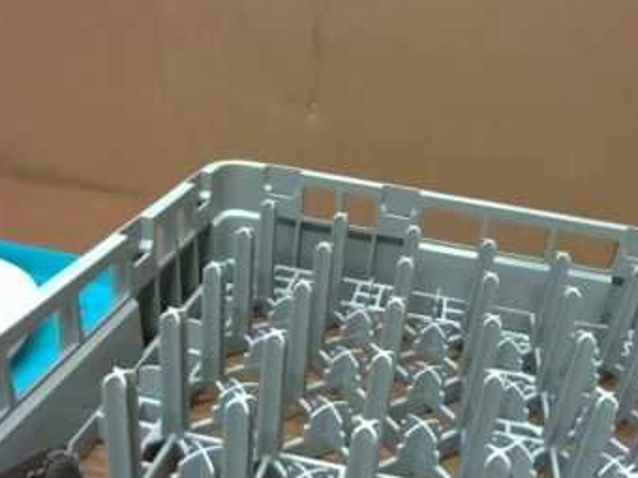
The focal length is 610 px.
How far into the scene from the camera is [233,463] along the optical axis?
26.0 centimetres

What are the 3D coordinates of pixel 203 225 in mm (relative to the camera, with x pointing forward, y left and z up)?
(467, 85, 9)

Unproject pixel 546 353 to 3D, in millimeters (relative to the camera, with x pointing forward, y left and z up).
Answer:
(399, -155, -78)

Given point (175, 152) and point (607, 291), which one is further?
point (175, 152)

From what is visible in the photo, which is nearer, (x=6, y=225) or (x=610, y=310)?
(x=610, y=310)

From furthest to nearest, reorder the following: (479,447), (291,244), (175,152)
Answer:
(175,152) > (291,244) > (479,447)

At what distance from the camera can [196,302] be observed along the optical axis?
44.9cm

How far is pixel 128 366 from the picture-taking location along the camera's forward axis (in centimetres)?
36.6

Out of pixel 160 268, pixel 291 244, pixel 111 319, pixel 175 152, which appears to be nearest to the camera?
pixel 111 319

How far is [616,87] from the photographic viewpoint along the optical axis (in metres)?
0.533

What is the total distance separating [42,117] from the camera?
0.675 metres

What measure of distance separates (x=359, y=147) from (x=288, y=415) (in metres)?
0.314

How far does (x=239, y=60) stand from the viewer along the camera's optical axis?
600 millimetres

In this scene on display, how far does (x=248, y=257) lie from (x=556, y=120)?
323mm

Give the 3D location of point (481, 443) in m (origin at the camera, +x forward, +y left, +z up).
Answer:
(0.290, -0.080, -0.100)

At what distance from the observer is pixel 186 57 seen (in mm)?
610

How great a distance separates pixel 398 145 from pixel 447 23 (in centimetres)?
12.1

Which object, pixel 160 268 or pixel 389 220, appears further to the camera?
pixel 389 220

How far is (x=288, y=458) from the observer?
321mm

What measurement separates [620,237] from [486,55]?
0.685 ft

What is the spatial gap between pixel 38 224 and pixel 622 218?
22.20 inches

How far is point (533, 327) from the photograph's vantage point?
1.487ft

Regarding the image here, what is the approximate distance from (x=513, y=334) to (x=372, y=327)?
11.9 centimetres
